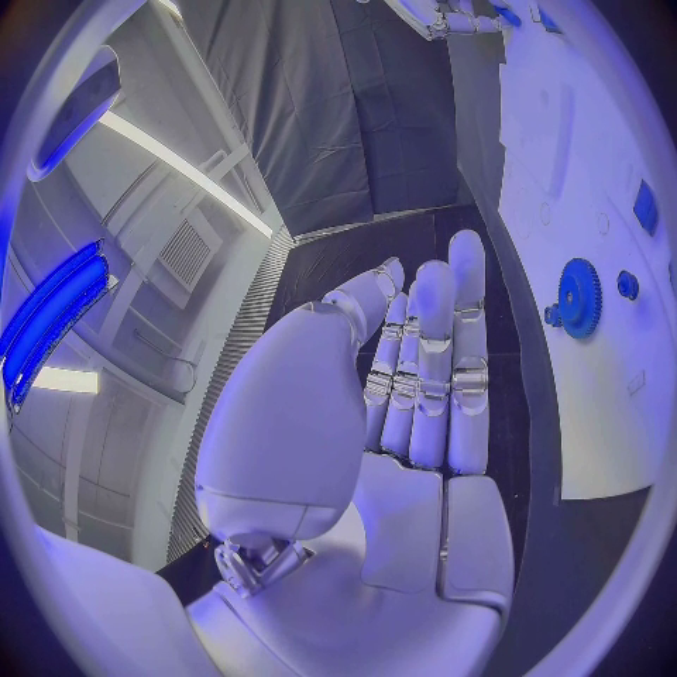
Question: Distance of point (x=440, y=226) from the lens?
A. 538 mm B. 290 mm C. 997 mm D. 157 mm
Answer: C

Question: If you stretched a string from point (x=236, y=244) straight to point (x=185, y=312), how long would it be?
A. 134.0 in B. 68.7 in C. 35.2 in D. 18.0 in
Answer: C

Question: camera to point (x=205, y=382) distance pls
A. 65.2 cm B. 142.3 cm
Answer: B

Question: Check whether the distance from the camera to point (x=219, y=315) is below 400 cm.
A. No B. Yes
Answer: B

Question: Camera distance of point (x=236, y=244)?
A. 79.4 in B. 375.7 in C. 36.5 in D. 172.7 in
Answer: A

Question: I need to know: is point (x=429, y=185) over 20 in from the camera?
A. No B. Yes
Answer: B

